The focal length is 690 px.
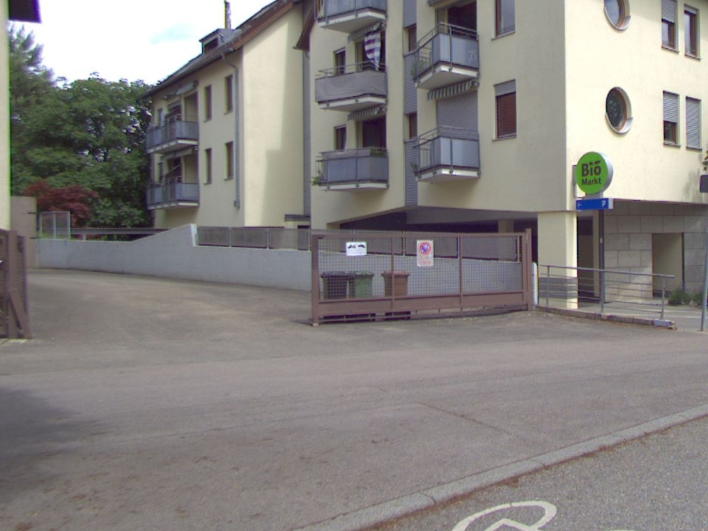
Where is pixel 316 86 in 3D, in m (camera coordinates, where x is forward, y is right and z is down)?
(24.16, -1.26, -5.97)

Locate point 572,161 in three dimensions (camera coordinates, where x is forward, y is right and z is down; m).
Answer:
(16.70, 5.47, -2.50)

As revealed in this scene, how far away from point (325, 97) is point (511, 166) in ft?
27.1

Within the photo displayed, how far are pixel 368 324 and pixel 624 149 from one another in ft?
31.4

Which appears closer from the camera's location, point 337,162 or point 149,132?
point 337,162

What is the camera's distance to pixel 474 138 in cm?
1912

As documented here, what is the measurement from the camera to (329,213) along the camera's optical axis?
87.4 ft

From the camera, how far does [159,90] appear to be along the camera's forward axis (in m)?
37.8

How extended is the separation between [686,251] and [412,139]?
9.36m

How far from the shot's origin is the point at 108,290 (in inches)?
710

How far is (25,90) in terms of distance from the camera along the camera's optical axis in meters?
41.9

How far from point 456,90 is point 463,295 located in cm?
837

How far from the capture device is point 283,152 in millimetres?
30032

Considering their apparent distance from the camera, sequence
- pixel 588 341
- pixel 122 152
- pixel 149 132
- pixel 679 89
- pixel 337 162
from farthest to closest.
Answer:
1. pixel 122 152
2. pixel 149 132
3. pixel 337 162
4. pixel 679 89
5. pixel 588 341

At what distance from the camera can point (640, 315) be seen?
604 inches

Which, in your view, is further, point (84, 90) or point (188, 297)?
point (84, 90)

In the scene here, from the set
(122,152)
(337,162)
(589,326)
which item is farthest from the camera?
(122,152)

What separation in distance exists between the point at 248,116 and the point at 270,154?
171cm

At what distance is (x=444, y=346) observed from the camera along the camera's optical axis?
1045cm

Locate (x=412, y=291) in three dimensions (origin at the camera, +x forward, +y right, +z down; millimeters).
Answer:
(16521, 1405, 606)

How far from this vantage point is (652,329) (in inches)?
478

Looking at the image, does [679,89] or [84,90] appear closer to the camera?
[679,89]

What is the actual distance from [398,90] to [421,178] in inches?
147
